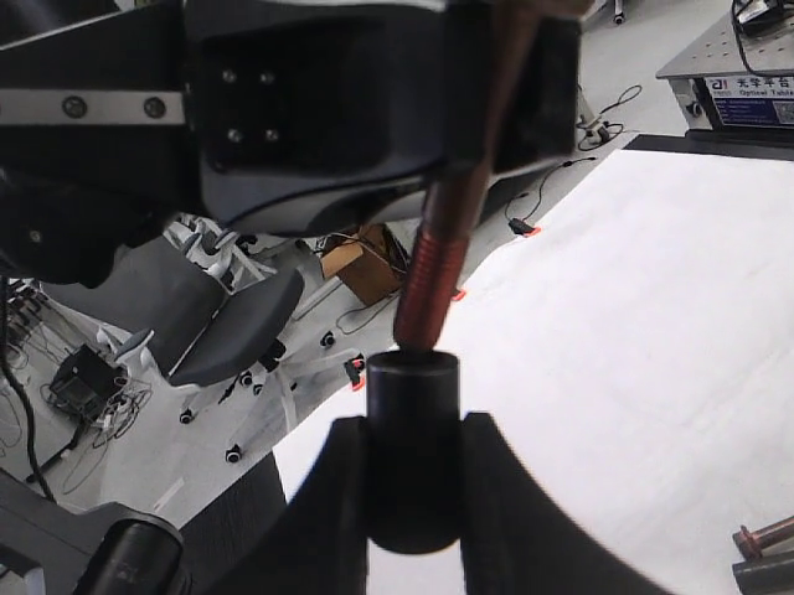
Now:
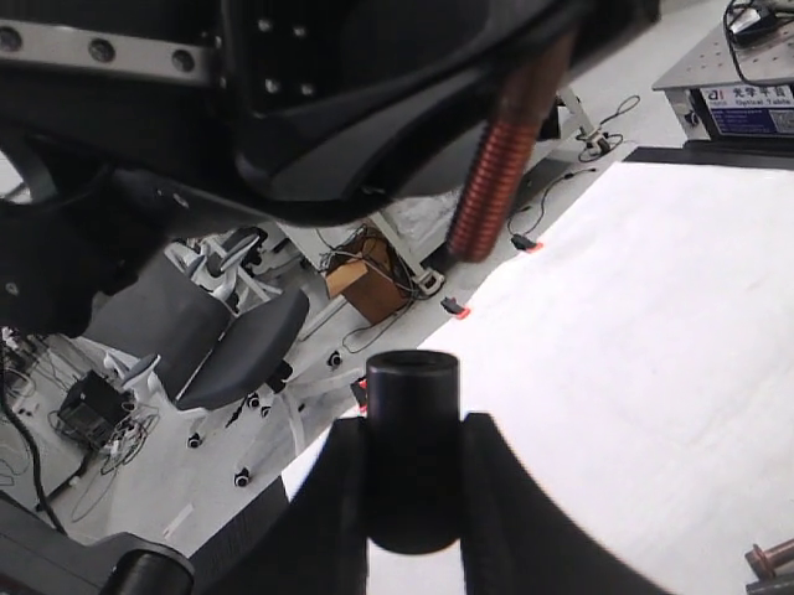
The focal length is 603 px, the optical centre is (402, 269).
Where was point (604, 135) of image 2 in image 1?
[604, 124]
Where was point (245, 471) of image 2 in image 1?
[236, 448]
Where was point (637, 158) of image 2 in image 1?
[637, 146]
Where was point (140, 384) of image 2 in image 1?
[133, 360]
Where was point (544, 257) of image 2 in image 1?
[541, 241]
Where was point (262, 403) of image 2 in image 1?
[255, 381]
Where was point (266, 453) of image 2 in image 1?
[258, 429]
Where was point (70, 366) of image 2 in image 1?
[62, 340]
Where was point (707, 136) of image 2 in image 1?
[709, 126]
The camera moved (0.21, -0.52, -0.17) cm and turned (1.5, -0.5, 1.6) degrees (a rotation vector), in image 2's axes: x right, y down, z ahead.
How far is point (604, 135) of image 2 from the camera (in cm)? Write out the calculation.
Match in image 1: (604, 124)
Lens distortion: small
With the camera's turn undone = (604, 124) rotated by (-1.5, 0.5, -1.6) degrees = (605, 135)
Disparity in x = 605 − 604 = 1 px, too small to triangulate
Depth ≈ 259.3 cm
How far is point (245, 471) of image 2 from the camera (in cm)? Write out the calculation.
Match in image 1: (236, 448)
Lens distortion: small
With the camera's turn undone = (236, 448) rotated by (-1.5, 0.5, -1.6) degrees = (246, 469)
Disparity in y = 469 − 471 = -2 px, too small to triangulate
Depth ≈ 232.5 cm
